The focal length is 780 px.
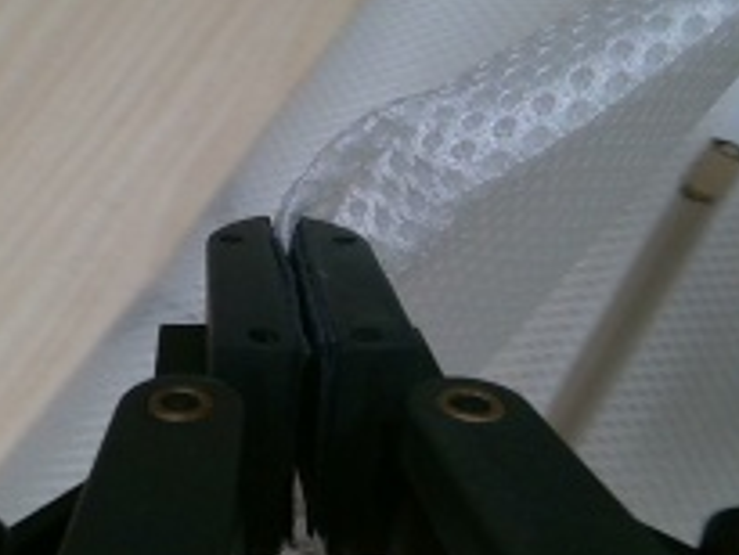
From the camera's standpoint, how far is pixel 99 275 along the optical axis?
0.734 feet

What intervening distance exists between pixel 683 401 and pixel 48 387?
17.8 cm

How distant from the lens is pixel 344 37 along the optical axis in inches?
10.37

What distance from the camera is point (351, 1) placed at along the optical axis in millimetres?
263

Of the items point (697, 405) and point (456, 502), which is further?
point (697, 405)

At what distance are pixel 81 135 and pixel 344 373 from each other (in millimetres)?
191

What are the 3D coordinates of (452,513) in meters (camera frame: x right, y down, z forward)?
(0.006, 0.020, 0.067)

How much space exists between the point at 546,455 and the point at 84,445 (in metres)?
0.167

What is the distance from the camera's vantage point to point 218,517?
0.193 ft

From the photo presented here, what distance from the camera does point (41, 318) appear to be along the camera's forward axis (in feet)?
0.716

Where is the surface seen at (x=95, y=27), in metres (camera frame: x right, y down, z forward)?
(-0.093, -0.086, 0.254)

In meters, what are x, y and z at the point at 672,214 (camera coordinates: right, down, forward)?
(0.087, -0.019, 0.251)

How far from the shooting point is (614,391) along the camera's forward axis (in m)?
0.232

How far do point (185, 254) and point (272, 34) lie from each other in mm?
82

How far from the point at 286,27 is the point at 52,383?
5.43 inches

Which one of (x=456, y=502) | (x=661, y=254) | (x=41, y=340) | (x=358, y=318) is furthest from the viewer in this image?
(x=661, y=254)

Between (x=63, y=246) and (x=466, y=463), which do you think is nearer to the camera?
(x=466, y=463)

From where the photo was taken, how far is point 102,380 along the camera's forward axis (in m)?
0.212

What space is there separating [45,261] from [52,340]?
2.5 cm

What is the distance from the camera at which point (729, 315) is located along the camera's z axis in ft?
0.801

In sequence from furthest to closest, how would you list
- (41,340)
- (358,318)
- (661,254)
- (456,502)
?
(661,254) → (41,340) → (358,318) → (456,502)

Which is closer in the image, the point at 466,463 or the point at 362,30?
the point at 466,463

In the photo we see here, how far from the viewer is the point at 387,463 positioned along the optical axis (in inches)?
3.29
